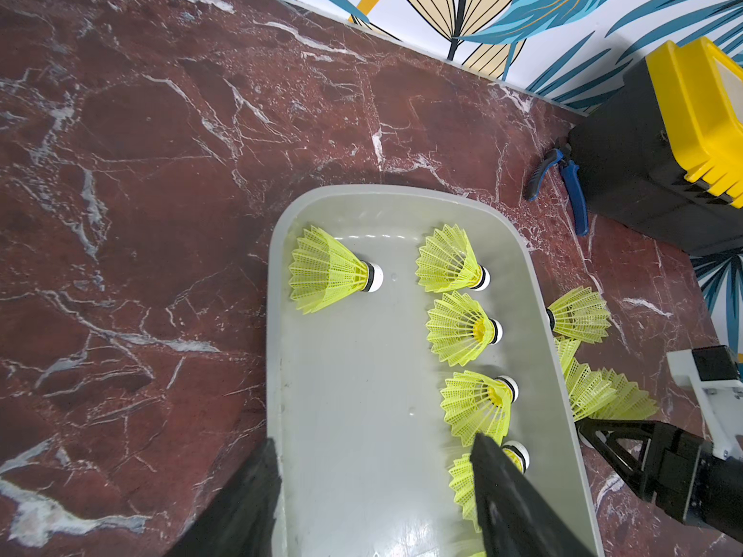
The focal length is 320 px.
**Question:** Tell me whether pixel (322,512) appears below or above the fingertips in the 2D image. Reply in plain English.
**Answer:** In the 2D image, pixel (322,512) is below the fingertips.

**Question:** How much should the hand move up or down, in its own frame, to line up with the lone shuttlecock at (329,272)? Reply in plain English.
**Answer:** In gripper coordinates, the vertical correction needed to align with the lone shuttlecock at (329,272) is 0.9 inches down.

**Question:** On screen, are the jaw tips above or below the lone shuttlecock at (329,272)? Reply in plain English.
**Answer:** The jaw tips appear below the lone shuttlecock at (329,272) in the picture.

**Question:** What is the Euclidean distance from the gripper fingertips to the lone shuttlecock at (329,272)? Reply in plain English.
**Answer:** The lone shuttlecock at (329,272) sits 6.1 inches from the gripper's fingertips.

